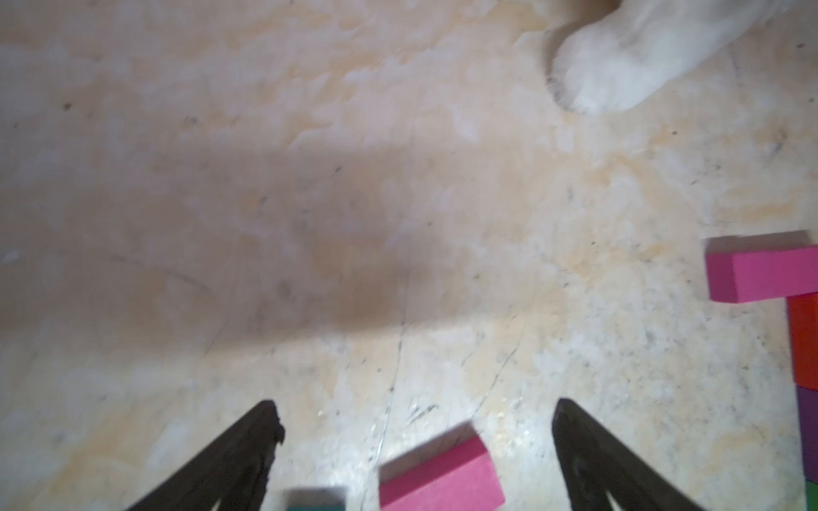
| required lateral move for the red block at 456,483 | right |
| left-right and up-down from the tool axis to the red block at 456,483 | right 2.2 centimetres, down 7.6 centimetres |
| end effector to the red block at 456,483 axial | 1.8 centimetres |
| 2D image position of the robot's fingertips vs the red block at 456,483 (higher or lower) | higher |
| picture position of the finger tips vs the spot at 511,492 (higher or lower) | higher |
